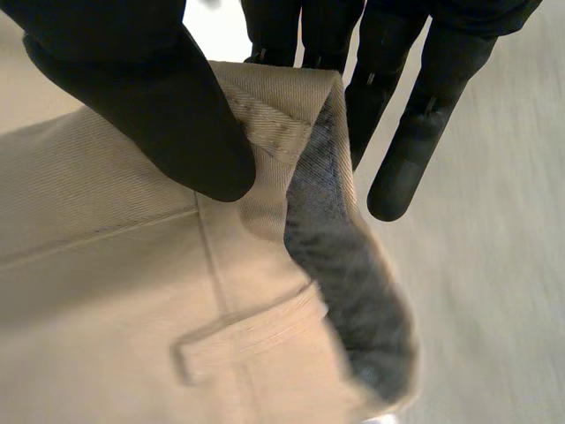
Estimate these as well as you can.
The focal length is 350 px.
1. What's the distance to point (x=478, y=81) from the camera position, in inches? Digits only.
22.2
